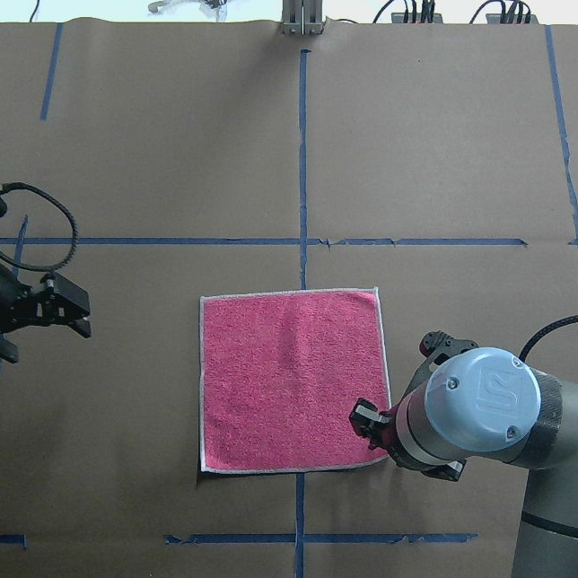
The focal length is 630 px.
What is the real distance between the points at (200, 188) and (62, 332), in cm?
28.4
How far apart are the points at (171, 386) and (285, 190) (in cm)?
33.1
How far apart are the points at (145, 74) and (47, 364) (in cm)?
48.7
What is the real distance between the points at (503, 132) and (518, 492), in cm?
53.9
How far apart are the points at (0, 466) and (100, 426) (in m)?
0.131
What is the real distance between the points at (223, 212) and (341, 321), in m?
0.239
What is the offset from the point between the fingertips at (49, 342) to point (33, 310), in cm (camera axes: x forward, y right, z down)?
-8.1, 1.8, -3.5
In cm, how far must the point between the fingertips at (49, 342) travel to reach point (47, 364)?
12.3
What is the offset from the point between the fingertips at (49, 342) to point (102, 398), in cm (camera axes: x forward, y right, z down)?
9.5, 2.8, 7.6
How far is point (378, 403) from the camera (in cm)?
81.5
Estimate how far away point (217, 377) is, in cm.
82.5
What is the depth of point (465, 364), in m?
0.467
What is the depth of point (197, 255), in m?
0.891
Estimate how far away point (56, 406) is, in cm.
81.5
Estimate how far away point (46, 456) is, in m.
0.789
